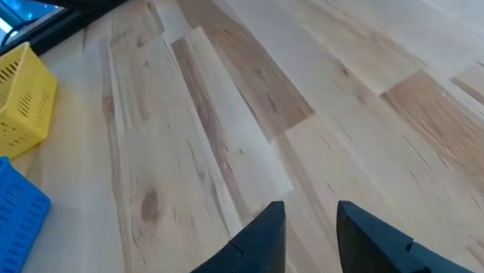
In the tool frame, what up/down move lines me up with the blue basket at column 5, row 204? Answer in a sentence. Go 7.1 cm down.
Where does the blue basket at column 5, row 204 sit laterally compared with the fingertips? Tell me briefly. Should be 24.1 cm to the left.
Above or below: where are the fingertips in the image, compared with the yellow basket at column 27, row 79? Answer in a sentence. In the image, the fingertips are below the yellow basket at column 27, row 79.
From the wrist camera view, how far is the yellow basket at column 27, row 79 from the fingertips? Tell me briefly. 42.7 cm away.
